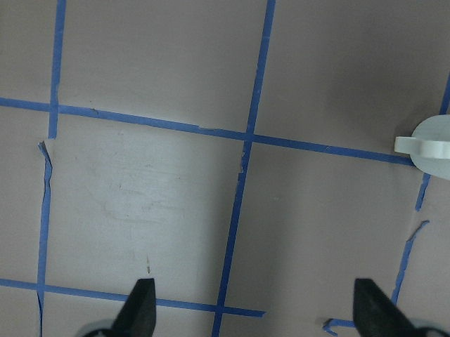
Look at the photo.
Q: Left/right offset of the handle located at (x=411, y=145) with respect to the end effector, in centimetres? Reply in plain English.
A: The lateral shift required before the jaws line up with the handle located at (x=411, y=145) is 19.5 cm to the right.
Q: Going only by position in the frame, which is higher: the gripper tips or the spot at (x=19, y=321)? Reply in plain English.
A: The gripper tips are higher in the frame.
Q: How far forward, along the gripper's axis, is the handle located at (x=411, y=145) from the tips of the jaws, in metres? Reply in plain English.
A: Along the gripper's pointing direction, the handle located at (x=411, y=145) lies ahead of the fingertips by 0.219 m.
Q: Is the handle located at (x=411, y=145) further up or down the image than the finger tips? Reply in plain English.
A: The handle located at (x=411, y=145) is further up in the image.
